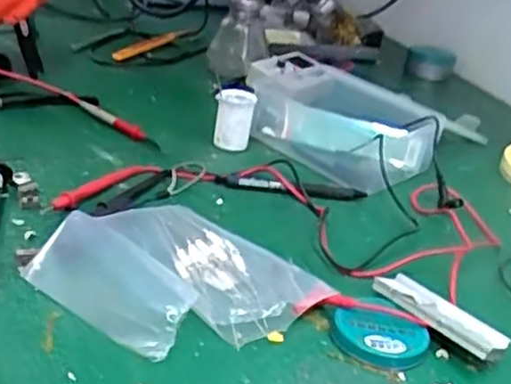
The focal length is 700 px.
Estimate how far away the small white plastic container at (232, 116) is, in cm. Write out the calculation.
Endpoints: (236, 88), (233, 152)
Actual size ≈ 6.4 cm
Size in the image = √((236 - 233)² + (152 - 88)²) = 64 px
Depth = focal length · actual size / size in the image = 700 · 6.4 / 64 = 70.0 cm
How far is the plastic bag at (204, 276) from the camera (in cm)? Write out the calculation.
Endpoints: (67, 215), (285, 330)
Actual size ≈ 17.8 cm
Size in the image = √((285 - 67)² + (330 - 215)²) = 246 px
Depth = focal length · actual size / size in the image = 700 · 17.8 / 246 = 50.7 cm
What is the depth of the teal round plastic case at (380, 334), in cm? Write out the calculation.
Endpoints: (332, 308), (422, 360)
Actual size ≈ 7.1 cm
Size in the image = √((422 - 332)² + (360 - 308)²) = 104 px
Depth = focal length · actual size / size in the image = 700 · 7.1 / 104 = 47.8 cm
